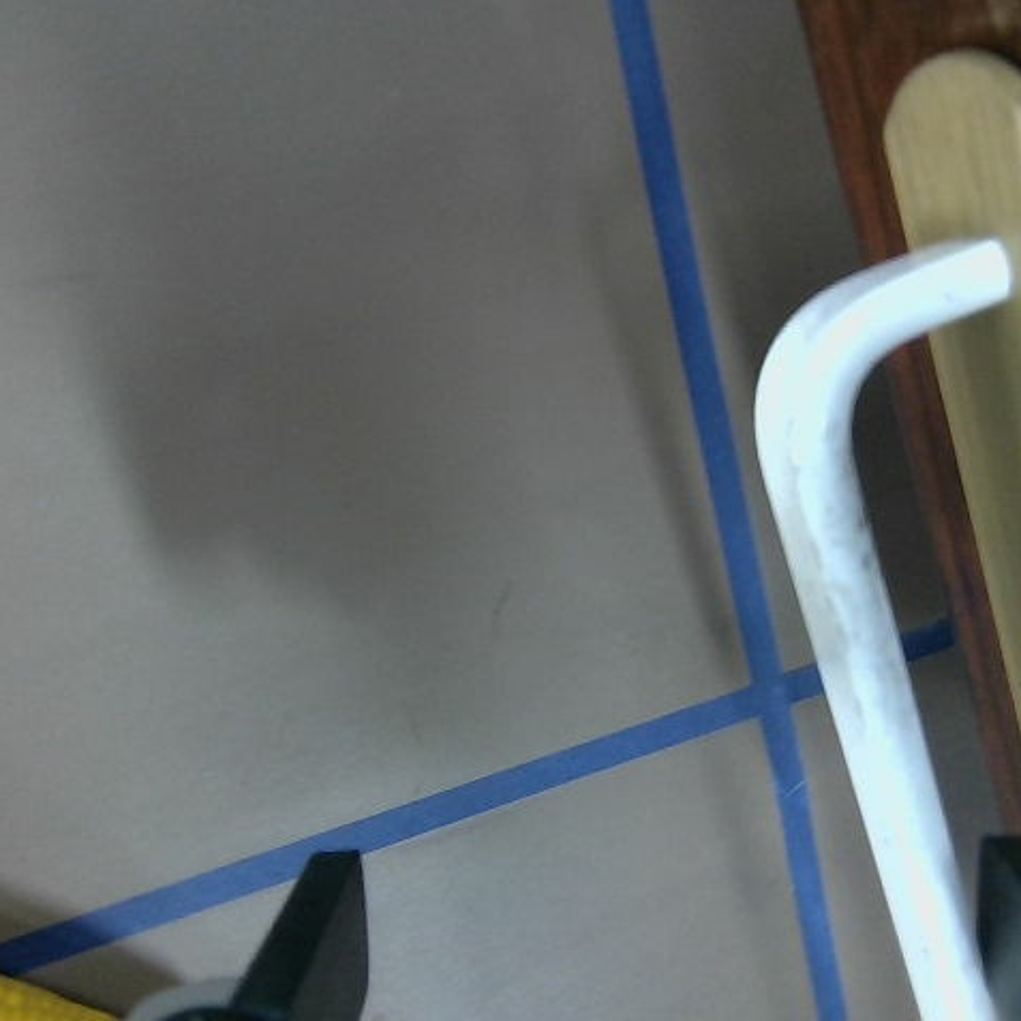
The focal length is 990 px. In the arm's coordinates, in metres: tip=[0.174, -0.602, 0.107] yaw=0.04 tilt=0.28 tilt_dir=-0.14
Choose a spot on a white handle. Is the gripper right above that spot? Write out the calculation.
White handle: pixel (823, 356)
Going straight down, the gripper lands at: (516, 660)
Gap right in the picture ≈ 0.020 m
Gap up in the picture ≈ 0.080 m
Picture right, in the arm's axes = (cos(yaw), sin(yaw)) = (cos(0.04), sin(0.04)) = (0.999, 0.040)
Picture up, in the arm's axes = (-sin(yaw), cos(yaw)) = (-0.040, 0.999)
Move = gap right * picture right + gap up * picture up = 0.020 * (0.999, 0.040) + 0.080 * (-0.040, 0.999) = (0.017, 0.081) m
Goal = tip + move = (0.174, -0.602) + (0.017, 0.081) = (0.191, -0.521) m
Distance to move = sqrt(0.017^2 + 0.081^2) = 0.083 m
Lined up (within 0.02 m)? 0.083 >= 0.02, so no
